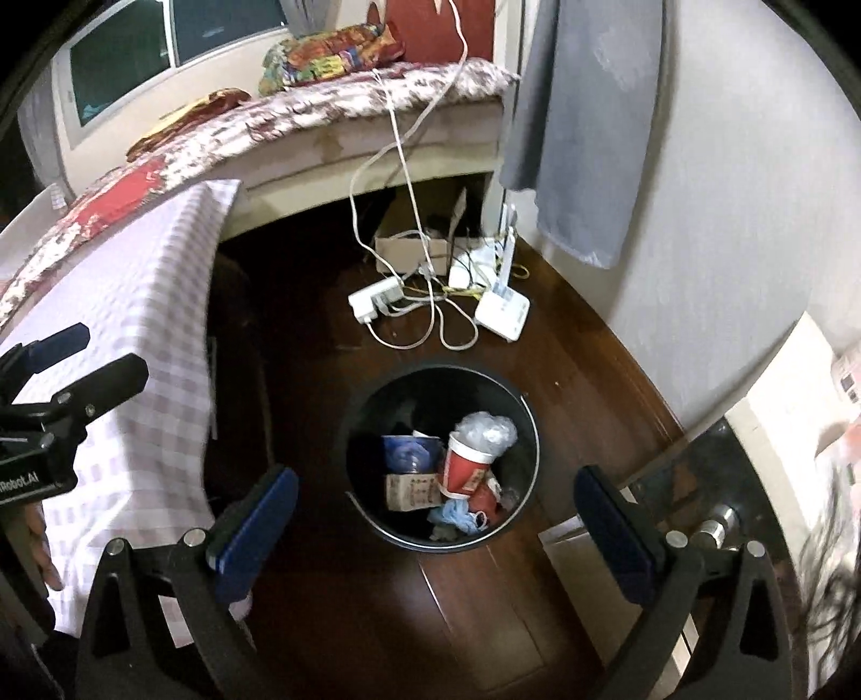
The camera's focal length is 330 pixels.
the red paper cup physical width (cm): 6.0
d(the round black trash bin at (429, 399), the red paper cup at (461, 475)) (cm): 11.8
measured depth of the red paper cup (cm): 42.5
